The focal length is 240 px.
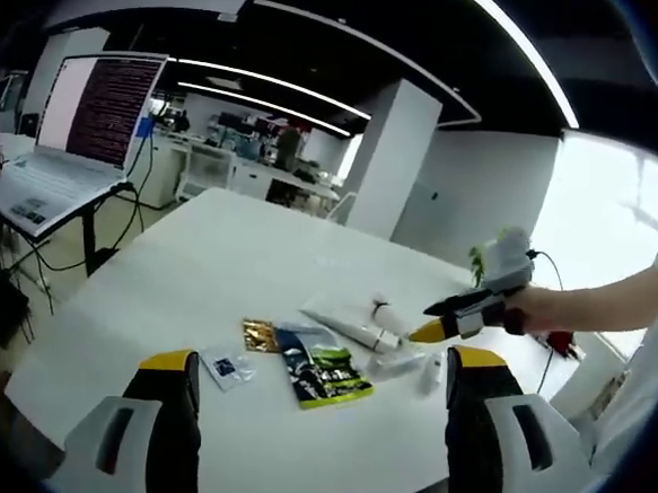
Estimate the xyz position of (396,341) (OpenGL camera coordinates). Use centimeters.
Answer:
(12.4, -17.3, -40.1)

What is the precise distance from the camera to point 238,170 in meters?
2.222

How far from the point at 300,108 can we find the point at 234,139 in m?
1.782

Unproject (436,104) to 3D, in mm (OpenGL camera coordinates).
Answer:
(1507, 1963, -2651)

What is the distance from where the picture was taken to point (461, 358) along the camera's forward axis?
0.086 m

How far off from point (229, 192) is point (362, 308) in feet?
2.908

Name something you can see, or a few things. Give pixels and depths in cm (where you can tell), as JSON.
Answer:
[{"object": "tube", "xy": [347, 323], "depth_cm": 42.7}, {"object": "white table", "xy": [228, 255], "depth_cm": 51.9}, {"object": "small clear packet", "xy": [226, 367]}, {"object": "open laptop", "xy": [69, 131]}, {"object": "white pillar", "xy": [392, 158], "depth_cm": 285.4}]

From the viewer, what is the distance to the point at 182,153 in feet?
6.925

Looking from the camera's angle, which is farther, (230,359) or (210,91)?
(210,91)

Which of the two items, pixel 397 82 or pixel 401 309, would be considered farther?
pixel 397 82

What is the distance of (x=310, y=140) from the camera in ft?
17.033

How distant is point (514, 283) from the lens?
0.760 feet

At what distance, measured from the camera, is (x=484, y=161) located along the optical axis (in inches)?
103.24

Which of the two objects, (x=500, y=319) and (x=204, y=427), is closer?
(x=204, y=427)

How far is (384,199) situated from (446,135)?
5.999 feet

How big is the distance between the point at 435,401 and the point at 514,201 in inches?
111.09

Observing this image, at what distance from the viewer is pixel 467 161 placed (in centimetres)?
291.2

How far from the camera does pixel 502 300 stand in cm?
23.7
